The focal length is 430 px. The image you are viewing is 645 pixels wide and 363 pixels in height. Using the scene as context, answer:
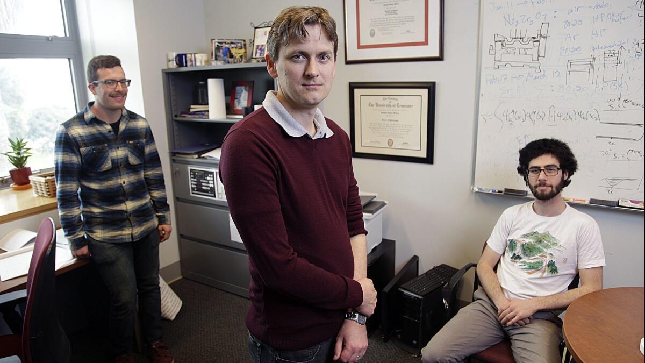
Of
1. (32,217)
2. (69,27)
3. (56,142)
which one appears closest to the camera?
(56,142)

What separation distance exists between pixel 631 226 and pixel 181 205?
2.72 meters

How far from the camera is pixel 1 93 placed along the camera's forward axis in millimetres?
2715

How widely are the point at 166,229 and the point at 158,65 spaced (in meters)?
1.27

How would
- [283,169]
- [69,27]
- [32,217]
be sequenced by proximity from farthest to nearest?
[69,27] → [32,217] → [283,169]

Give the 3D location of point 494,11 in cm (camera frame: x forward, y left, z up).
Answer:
(220, -87, 86)

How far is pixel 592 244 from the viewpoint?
181 cm

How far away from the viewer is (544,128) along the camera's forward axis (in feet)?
7.16

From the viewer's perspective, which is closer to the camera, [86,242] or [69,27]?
[86,242]

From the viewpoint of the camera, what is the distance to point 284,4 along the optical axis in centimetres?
293

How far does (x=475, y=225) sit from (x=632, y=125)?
2.99 ft

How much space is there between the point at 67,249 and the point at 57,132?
654 mm

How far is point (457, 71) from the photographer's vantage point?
2383 millimetres

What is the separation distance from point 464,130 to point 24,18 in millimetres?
2829

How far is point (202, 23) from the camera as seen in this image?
11.0 feet

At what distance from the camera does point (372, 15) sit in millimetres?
2562

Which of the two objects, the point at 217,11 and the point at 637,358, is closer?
the point at 637,358

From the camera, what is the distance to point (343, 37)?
271 cm

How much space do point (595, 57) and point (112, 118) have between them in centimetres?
231

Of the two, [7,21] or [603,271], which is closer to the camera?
[603,271]

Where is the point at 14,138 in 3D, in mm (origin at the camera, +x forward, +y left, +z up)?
(2777, 1975, 275)

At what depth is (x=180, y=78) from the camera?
10.2 feet

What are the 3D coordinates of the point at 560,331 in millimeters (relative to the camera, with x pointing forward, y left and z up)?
(1782, -978, -614)
